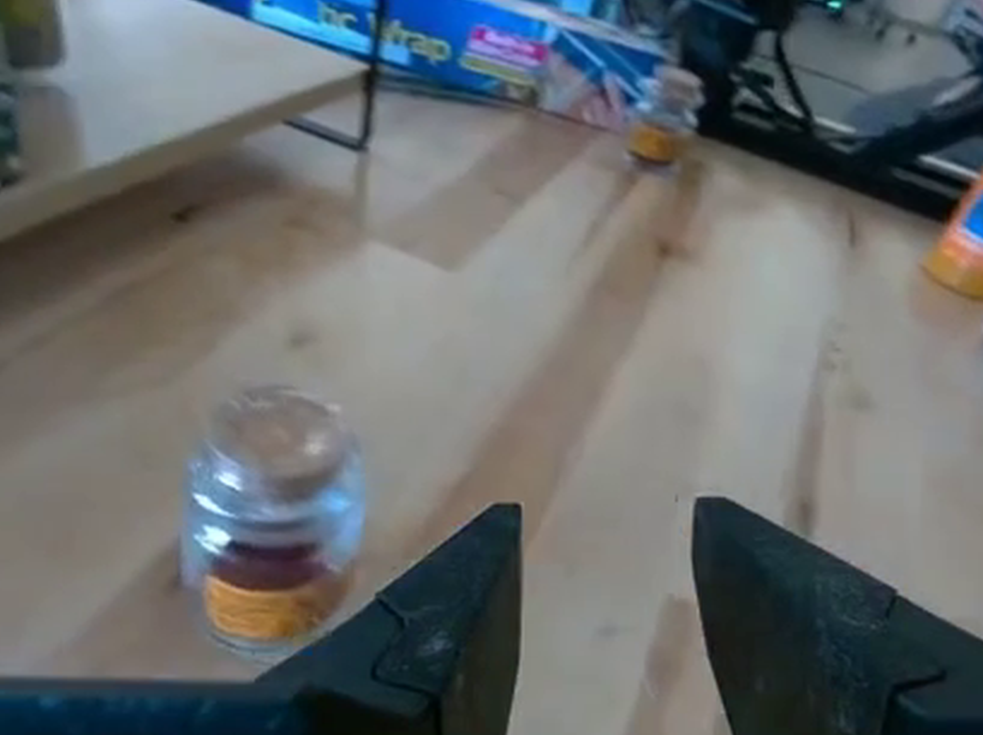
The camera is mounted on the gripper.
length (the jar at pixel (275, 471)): 66 millimetres
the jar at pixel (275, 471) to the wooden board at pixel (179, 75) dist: 264 millimetres
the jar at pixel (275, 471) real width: 38 millimetres
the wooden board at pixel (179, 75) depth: 343 millimetres
